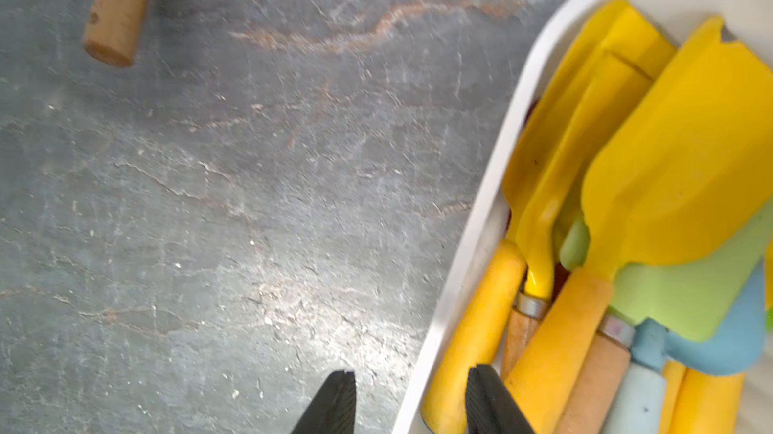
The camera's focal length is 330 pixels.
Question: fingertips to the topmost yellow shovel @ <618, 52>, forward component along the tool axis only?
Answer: 7.8 cm or so.

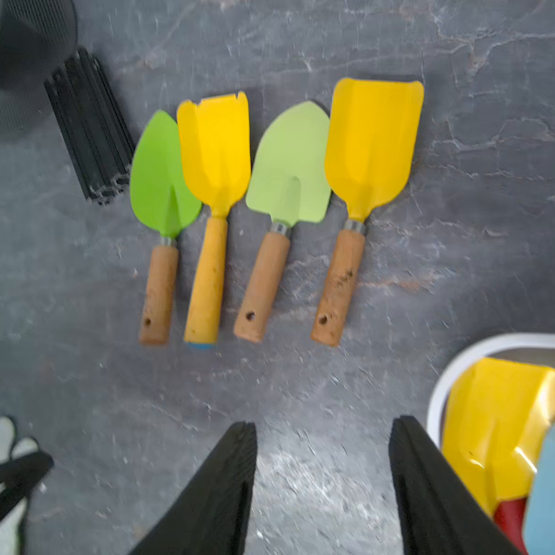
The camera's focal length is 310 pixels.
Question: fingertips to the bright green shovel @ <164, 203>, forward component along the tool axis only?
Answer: 23.0 cm or so.

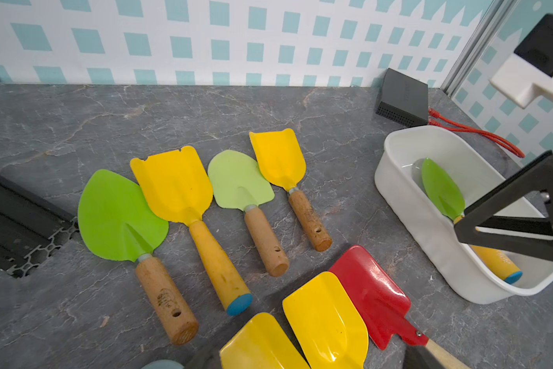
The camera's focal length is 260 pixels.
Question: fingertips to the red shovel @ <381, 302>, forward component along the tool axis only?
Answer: 15.5 cm or so.

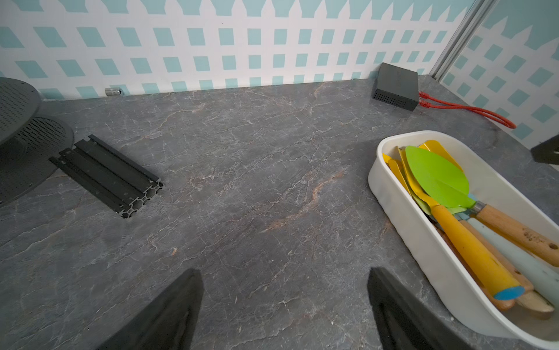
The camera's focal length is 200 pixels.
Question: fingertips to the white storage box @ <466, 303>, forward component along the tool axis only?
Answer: 5.9 cm or so.

